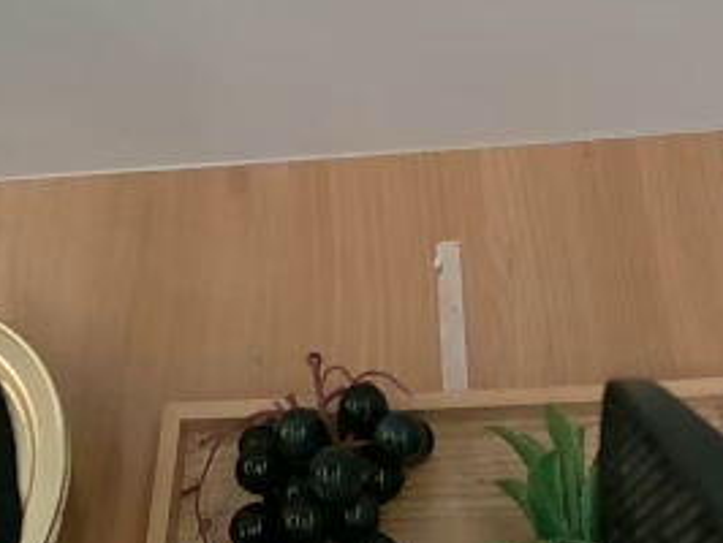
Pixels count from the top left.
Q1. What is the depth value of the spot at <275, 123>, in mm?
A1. 554 mm

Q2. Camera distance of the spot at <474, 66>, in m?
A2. 0.51 m

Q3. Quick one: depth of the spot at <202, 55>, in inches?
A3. 20 in

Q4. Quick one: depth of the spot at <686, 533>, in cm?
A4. 9 cm

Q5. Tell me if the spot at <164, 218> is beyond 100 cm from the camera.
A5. no

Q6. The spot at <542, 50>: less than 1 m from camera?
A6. yes

